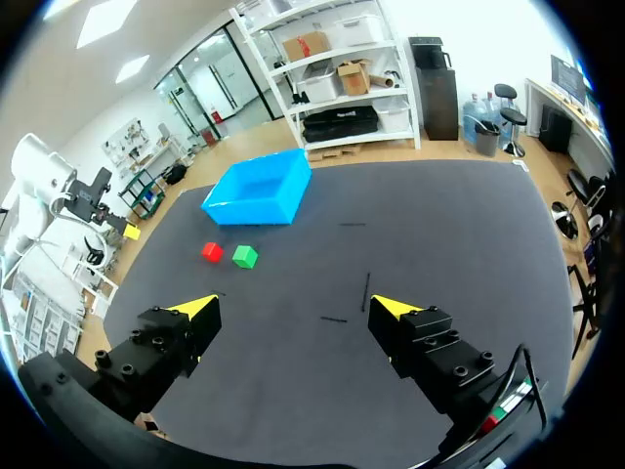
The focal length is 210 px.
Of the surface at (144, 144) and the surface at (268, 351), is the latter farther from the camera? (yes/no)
No
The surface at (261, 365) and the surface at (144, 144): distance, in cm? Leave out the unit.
518.5
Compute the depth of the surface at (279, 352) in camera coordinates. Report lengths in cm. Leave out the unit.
24.7
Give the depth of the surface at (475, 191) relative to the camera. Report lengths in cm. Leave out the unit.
27.9
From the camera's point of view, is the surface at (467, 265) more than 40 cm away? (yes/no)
No
